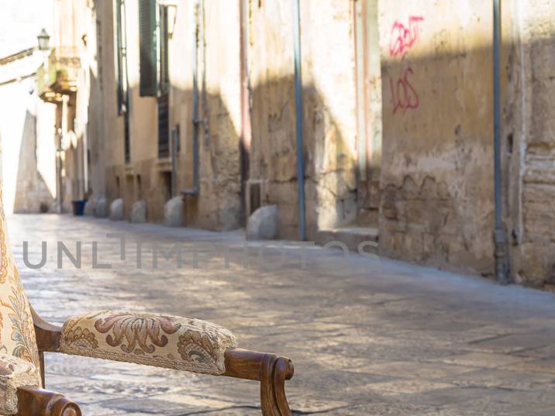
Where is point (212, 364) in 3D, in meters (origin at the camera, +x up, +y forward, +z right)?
(-0.24, 1.85, -0.10)

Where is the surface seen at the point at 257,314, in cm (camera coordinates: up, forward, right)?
(-57, 651, -10)

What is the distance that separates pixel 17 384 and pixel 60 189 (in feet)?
99.6

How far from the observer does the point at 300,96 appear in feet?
38.9

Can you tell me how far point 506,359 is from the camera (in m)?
5.06

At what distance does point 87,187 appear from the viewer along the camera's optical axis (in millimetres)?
25735

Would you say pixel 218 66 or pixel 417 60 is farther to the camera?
pixel 218 66

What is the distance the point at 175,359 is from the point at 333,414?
2214mm

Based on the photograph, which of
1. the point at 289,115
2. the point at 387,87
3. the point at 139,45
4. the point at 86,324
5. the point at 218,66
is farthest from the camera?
the point at 139,45

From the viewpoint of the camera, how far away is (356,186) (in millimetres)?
11545

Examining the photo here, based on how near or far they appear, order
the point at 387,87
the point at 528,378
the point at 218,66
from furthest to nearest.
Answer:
the point at 218,66 → the point at 387,87 → the point at 528,378

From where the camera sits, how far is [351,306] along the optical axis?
271 inches

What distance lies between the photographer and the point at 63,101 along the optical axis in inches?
1194

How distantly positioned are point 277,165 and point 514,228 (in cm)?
497

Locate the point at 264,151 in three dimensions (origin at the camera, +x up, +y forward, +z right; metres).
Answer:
(0.59, 12.92, -0.14)

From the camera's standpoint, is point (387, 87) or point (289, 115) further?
point (289, 115)

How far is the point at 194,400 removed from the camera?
14.0 ft

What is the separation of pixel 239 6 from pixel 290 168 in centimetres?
336

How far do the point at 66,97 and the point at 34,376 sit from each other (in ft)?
94.4

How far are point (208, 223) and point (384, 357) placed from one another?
408 inches

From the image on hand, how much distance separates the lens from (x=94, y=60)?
82.5 feet

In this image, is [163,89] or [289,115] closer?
[289,115]

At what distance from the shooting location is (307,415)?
13.1 ft
